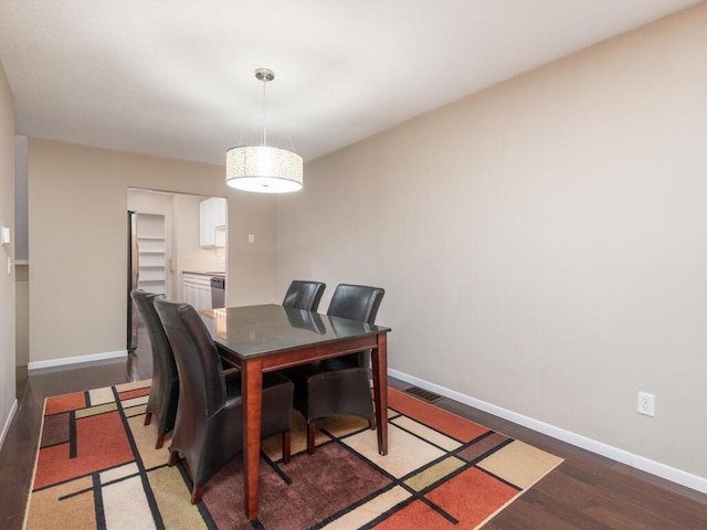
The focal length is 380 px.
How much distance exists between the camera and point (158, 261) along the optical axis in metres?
7.13

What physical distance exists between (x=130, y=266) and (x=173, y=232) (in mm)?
2664

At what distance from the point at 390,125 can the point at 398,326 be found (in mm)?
1817

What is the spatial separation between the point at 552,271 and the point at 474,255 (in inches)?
22.3

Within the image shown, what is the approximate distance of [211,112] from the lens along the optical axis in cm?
305

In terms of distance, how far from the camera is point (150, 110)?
9.86 feet

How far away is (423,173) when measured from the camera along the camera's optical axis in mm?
3146

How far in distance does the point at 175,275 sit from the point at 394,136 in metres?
4.99

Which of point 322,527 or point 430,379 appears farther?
point 430,379

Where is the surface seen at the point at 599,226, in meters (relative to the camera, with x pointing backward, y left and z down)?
(-2.12, -1.39, -0.21)

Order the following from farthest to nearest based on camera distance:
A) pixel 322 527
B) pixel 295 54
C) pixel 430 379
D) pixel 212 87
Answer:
pixel 430 379, pixel 212 87, pixel 295 54, pixel 322 527

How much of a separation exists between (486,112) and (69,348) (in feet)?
14.6

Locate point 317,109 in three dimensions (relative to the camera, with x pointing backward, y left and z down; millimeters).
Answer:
(-3025, 290, -1252)

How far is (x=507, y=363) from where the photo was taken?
2557mm

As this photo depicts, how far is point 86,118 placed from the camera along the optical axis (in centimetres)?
314

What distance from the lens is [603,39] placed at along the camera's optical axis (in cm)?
206

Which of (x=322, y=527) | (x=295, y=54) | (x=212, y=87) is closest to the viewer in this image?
(x=322, y=527)

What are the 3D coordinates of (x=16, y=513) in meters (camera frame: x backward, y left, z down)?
(-1.58, 1.42, 1.05)

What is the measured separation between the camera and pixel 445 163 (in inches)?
117

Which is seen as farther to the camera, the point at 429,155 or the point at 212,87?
the point at 429,155

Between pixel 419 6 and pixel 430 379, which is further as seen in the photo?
pixel 430 379

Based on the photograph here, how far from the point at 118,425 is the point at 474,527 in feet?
7.12

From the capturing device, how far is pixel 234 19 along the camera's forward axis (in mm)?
1894
